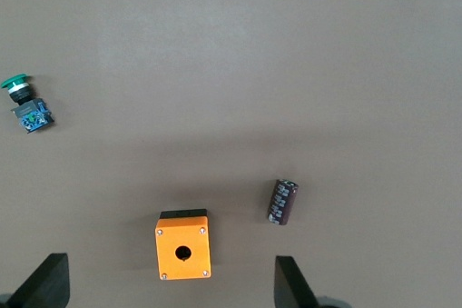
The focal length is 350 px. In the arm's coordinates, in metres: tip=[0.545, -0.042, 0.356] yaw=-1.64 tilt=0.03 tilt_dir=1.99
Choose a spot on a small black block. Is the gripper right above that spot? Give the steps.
Small black block: at (283, 202)
Going straight down, the gripper lands at: (195, 144)
Gap right in the image ≈ 0.129 m
Gap up in the image ≈ -0.083 m
Image right, in the arm's axes = (cos(yaw), sin(yaw)) = (cos(-1.64), sin(-1.64)) = (-0.069, -0.998)
Image up, in the arm's axes = (-sin(yaw), cos(yaw)) = (0.998, -0.069)
Move = gap right × image right + gap up × image up = 0.129 × (-0.069, -0.998) + (-0.083) × (0.998, -0.069) = (-0.092, -0.123) m
Target = tip + move = (0.545, -0.042) + (-0.092, -0.123) = (0.453, -0.165) m
Distance to move = √((-0.092)² + (-0.123)²) = 0.154 m
Lined up (within 0.02 m)? 0.154 ≥ 0.02, so no
